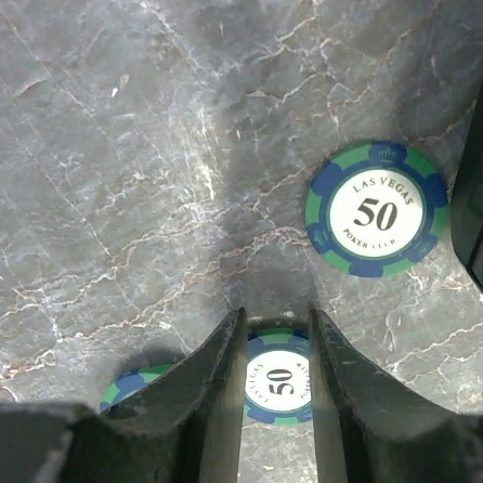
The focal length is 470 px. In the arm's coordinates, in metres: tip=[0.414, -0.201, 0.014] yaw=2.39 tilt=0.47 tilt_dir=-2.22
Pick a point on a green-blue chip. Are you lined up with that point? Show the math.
Green-blue chip: at (281, 380)
Where the gripper would land: (277, 316)
Error right in the picture ≈ 0.001 m
Error up in the picture ≈ -0.024 m
Picture right, in the arm's axes = (cos(yaw), sin(yaw)) = (cos(2.39), sin(2.39)) = (-0.731, 0.683)
Picture up, in the arm's axes = (-sin(yaw), cos(yaw)) = (-0.683, -0.731)
Move = error right * picture right + error up * picture up = 0.001 * (-0.731, 0.683) + (-0.024) * (-0.683, -0.731) = (0.016, 0.018) m
New position = tip + move = (0.414, -0.201) + (0.016, 0.018) = (0.430, -0.183) m
Distance to move = sqrt(0.016^2 + 0.018^2) = 0.024 m
Lined up (within 0.02 m)? 0.024 >= 0.02, so no
